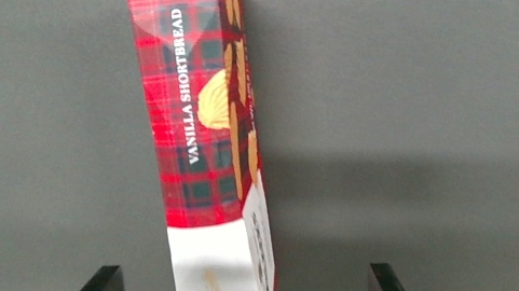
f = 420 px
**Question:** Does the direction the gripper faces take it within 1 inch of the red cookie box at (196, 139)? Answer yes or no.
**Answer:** no

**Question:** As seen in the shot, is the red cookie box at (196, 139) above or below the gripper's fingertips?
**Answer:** above

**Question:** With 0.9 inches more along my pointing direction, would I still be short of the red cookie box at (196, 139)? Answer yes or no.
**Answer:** yes

